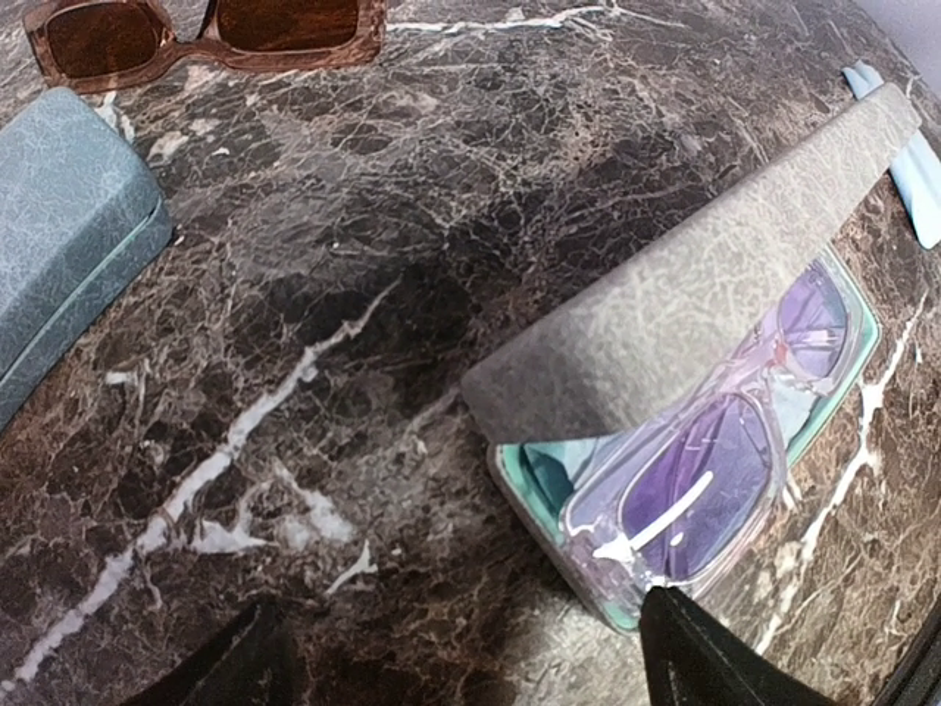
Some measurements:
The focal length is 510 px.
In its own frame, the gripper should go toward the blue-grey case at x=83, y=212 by 9.8 cm to the left and 7.9 cm up.
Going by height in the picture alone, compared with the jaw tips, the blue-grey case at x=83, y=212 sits higher.
